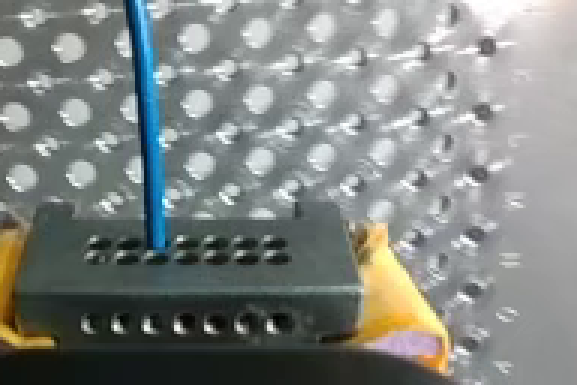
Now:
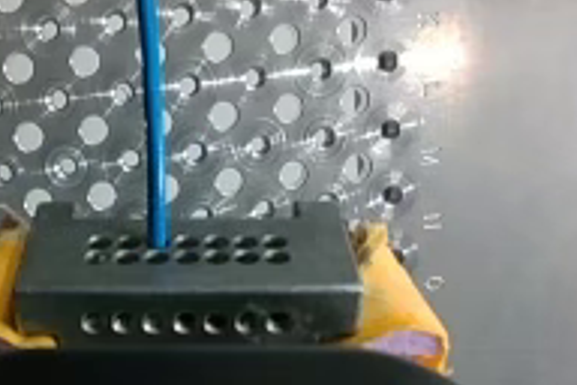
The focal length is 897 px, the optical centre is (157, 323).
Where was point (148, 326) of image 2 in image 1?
moved
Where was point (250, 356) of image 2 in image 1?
on the gripper
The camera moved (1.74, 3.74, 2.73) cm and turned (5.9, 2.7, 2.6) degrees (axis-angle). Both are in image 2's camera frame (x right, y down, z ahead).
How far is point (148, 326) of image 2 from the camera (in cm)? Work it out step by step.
In image 1: it moved, so can't triangulate
Estimated depth ≈ 11.4 cm
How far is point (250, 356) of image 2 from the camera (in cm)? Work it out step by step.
In image 1: it moves with the camera, so can't triangulate
Estimated depth ≈ 8.1 cm
